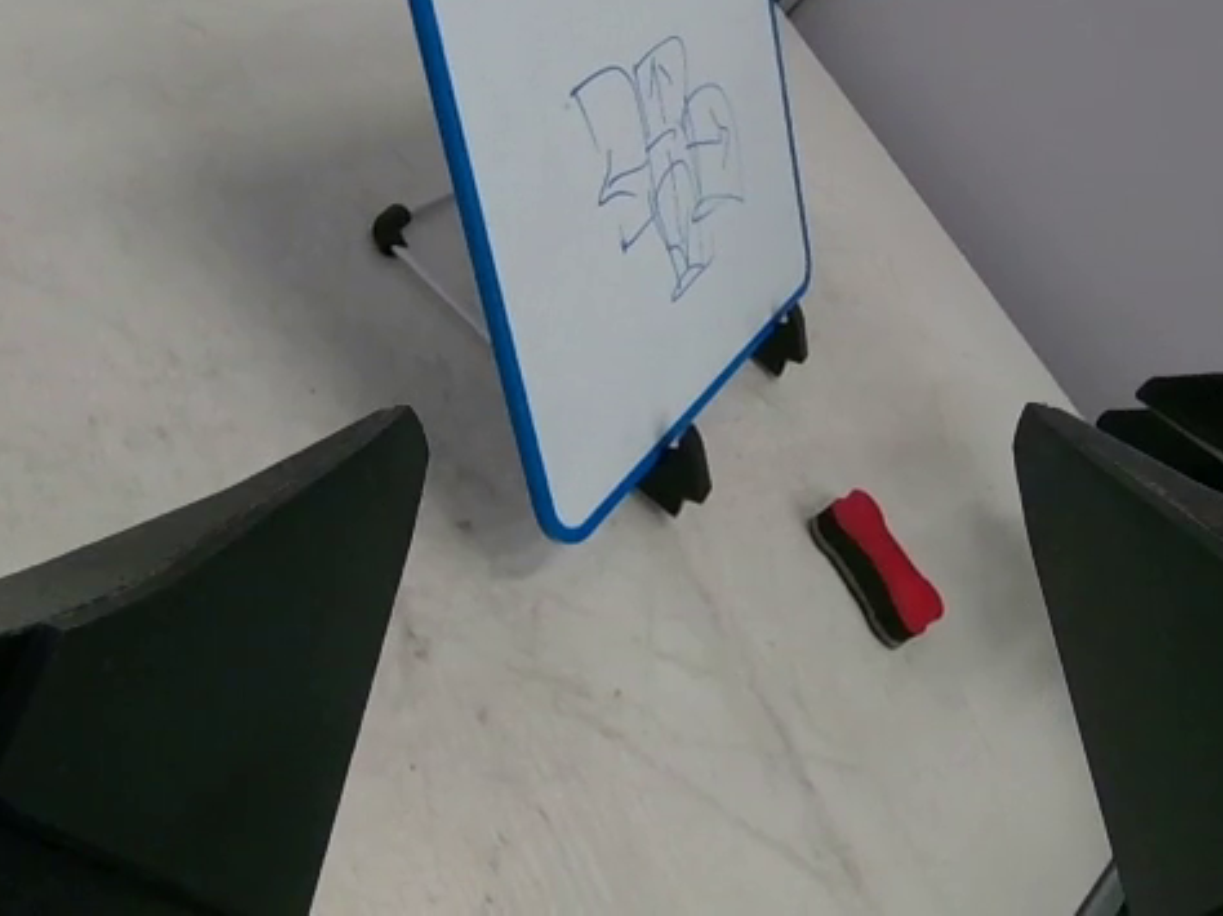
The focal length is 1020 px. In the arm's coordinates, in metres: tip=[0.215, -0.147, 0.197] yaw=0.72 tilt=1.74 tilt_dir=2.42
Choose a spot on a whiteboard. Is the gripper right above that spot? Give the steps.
Whiteboard: at (599, 37)
Spot straight below the gripper: (249, 877)
Error right in the image ≈ -0.009 m (as if seen from straight overhead; perspective puts the point's pixel right of the landing spot)
Error up in the image ≈ 0.253 m
Image right, in the arm's axes = (cos(yaw), sin(yaw)) = (cos(0.72), sin(0.72)) = (0.752, 0.659)
Image up, in the arm's axes = (-sin(yaw), cos(yaw)) = (-0.659, 0.752)
Move = error right × image right + error up × image up = -0.009 × (0.752, 0.659) + 0.253 × (-0.659, 0.752) = (-0.173, 0.184) m
Target = tip + move = (0.215, -0.147) + (-0.173, 0.184) = (0.042, 0.037) m
Distance to move = √((-0.173)² + 0.184²) = 0.253 m
Lined up (within 0.02 m)? 0.253 ≥ 0.02, so no
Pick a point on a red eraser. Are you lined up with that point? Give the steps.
Red eraser: at (896, 599)
Spot straight below the gripper: (249, 877)
Error right in the image ≈ 0.232 m
Error up in the image ≈ 0.175 m
Image right, in the arm's axes = (cos(yaw), sin(yaw)) = (cos(0.72), sin(0.72)) = (0.752, 0.659)
Image up, in the arm's axes = (-sin(yaw), cos(yaw)) = (-0.659, 0.752)
Move = error right × image right + error up × image up = 0.232 × (0.752, 0.659) + 0.175 × (-0.659, 0.752) = (0.059, 0.284) m
Target = tip + move = (0.215, -0.147) + (0.059, 0.284) = (0.274, 0.137) m
Distance to move = √(0.059² + 0.284²) = 0.290 m
Lined up (within 0.02 m)? 0.290 ≥ 0.02, so no
